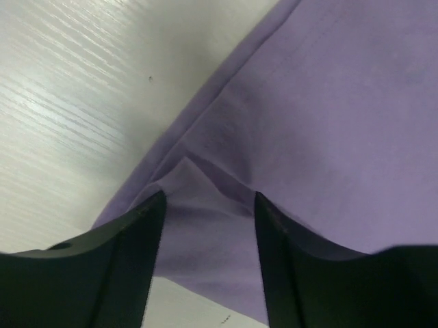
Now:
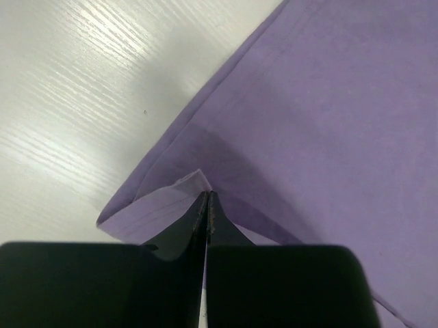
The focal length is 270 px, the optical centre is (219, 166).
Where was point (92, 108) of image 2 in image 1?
[71, 75]
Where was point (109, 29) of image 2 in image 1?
out of view
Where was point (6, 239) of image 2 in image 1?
out of view
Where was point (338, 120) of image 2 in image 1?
[428, 99]
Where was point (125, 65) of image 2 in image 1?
[120, 4]
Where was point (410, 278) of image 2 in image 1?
out of view
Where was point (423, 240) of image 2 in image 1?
out of view
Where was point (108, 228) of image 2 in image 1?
hidden
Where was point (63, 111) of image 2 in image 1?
[27, 77]
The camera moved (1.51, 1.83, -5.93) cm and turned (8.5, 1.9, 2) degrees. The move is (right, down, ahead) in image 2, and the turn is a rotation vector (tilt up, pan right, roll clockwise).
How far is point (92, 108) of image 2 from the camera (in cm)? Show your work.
Same point in image 1: (71, 75)
Lens distortion: small
With the camera's turn undone = (71, 75) rotated by (-8.5, -1.9, -2) degrees = (62, 122)
Parallax in x = 62 - 92 = -30 px
Pixels from centre = 62 - 219 = -157 px
Depth = (focal length * move right - pixels from centre * move ahead) / parallax = (270 * 1.51 - (-157) * (-5.93)) / (-30) = (407.7 - 931.01) / (-30) = -523.31 / (-30) = 17.4 cm
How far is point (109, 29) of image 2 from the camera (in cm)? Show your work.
Same point in image 1: out of view, so can't triangulate
Estimated depth: about 16.6 cm
